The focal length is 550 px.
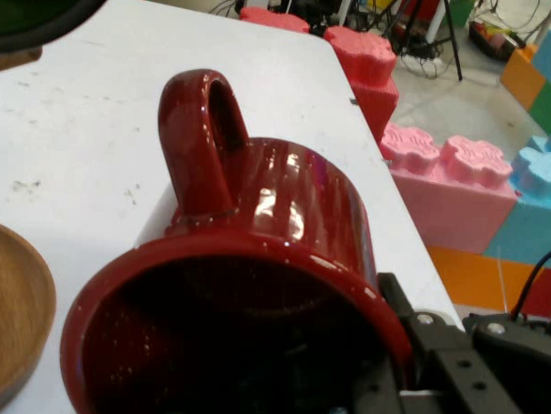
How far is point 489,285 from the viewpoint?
4.059ft

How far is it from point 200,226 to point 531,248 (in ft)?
3.90

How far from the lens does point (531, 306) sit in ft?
4.15

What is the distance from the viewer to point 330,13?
2.20 metres

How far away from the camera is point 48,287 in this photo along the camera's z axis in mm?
309

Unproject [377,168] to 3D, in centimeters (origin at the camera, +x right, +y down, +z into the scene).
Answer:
(9.8, -3.7, 52.9)

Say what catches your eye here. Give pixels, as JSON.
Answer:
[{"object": "red mug", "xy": [253, 265]}]

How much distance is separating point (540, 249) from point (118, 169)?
1.01m

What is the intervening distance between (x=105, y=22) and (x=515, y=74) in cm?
233.6

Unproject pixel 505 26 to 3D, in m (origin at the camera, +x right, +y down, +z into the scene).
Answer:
(1.309, -1.029, 3.182)

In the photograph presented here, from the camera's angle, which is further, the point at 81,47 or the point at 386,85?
the point at 386,85

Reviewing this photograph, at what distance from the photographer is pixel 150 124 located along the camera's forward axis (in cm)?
49.3

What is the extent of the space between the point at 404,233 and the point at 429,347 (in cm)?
34.7

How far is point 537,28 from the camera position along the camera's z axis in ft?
9.62

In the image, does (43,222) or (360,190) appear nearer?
(43,222)

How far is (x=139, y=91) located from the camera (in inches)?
21.03

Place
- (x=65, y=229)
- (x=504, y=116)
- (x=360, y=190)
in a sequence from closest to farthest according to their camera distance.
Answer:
(x=65, y=229), (x=360, y=190), (x=504, y=116)

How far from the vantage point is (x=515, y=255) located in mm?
1178
